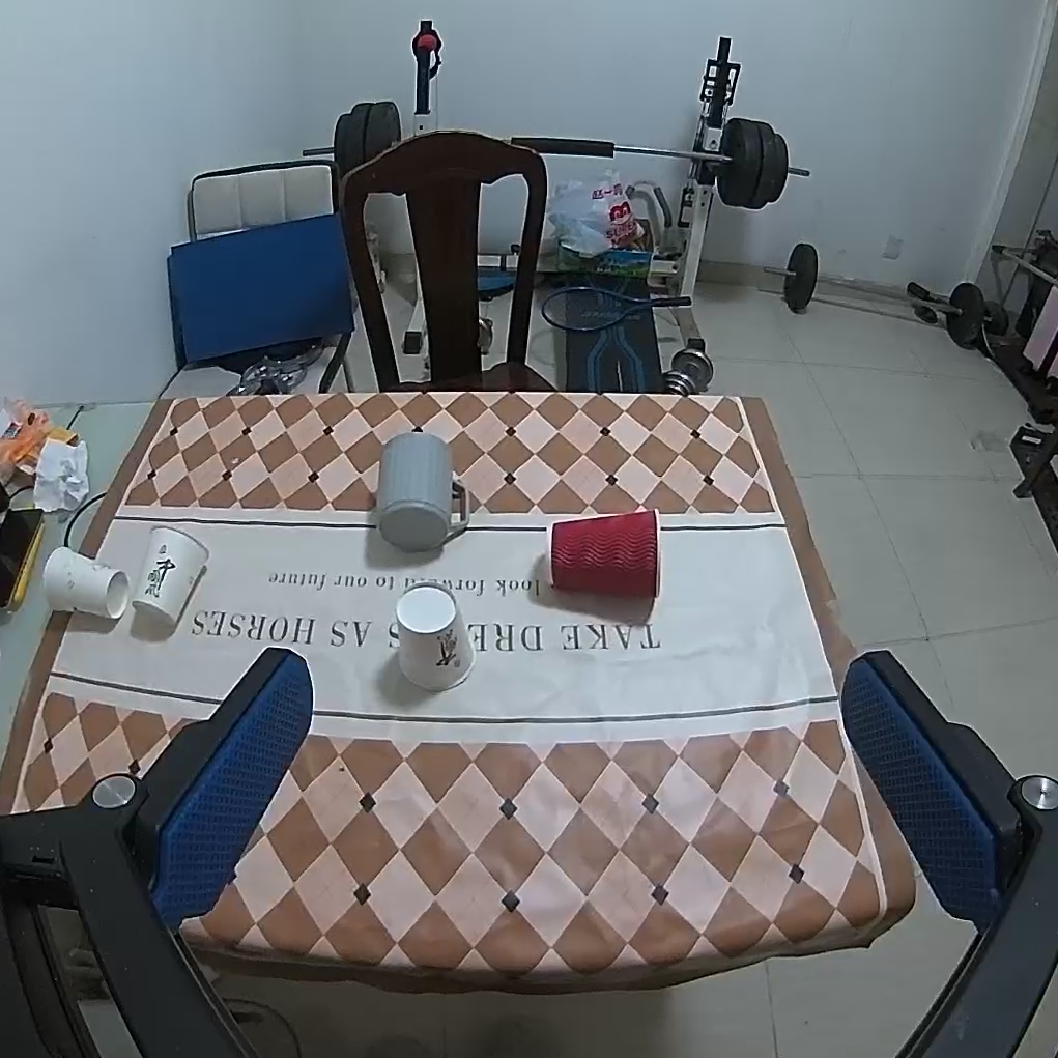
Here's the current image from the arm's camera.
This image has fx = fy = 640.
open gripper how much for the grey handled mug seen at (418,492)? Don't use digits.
nine centimetres
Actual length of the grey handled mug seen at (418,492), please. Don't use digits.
thirteen centimetres
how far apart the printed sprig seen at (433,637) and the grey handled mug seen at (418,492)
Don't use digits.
eighteen centimetres
